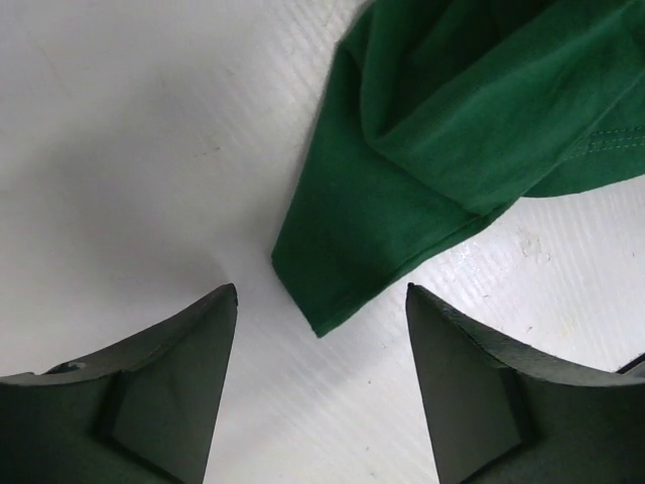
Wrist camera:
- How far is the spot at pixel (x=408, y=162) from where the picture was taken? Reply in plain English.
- The spot at pixel (x=408, y=162) sits about 0.137 metres away.
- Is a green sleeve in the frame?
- yes
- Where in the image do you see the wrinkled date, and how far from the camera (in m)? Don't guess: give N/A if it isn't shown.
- N/A
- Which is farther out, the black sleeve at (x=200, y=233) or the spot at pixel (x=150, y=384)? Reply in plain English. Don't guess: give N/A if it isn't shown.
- N/A
